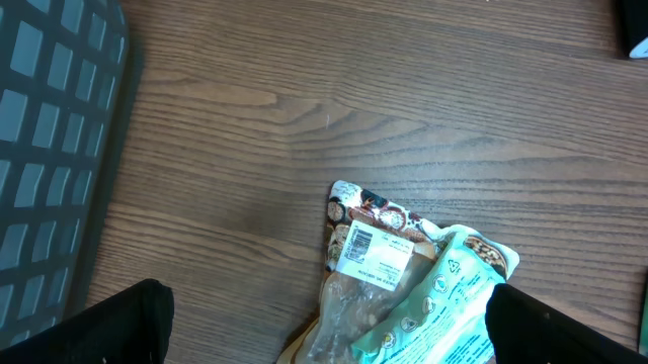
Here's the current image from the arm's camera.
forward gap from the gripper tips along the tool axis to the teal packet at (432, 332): 0.084 metres
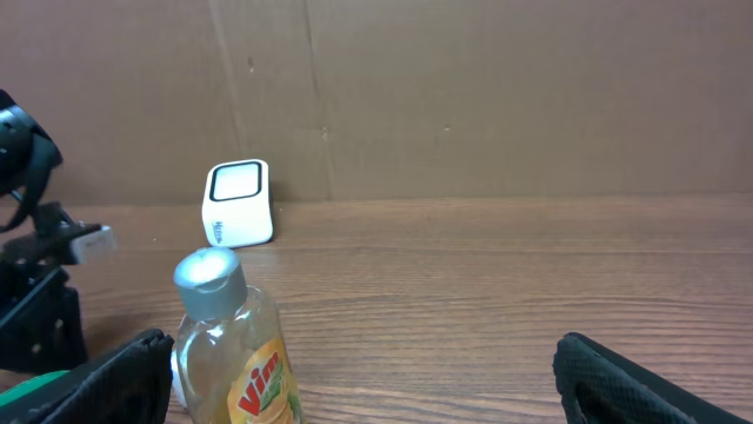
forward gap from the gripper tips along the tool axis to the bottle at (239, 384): 0.068 metres
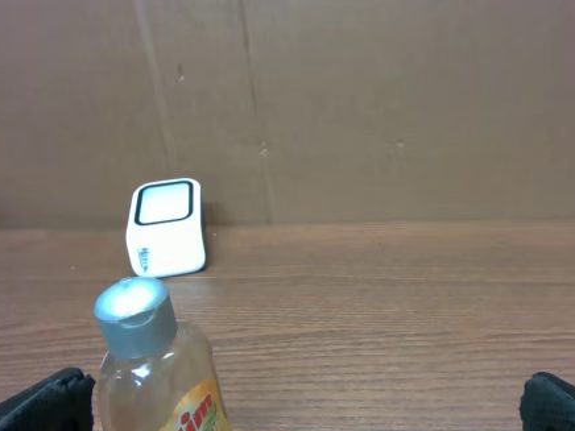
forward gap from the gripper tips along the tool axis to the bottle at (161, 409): 0.069 metres
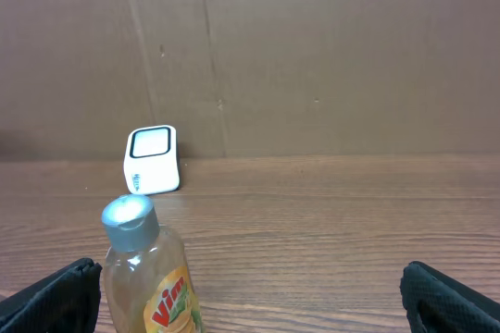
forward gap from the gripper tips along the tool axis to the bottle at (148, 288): 0.069 metres
